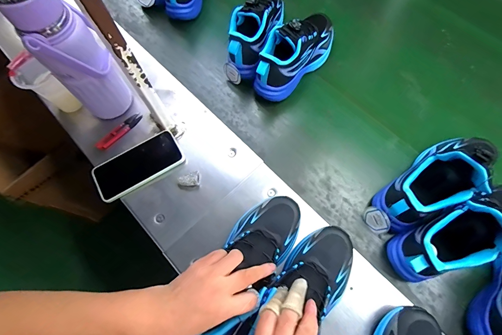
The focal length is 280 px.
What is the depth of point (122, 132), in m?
0.54
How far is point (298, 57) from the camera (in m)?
0.53
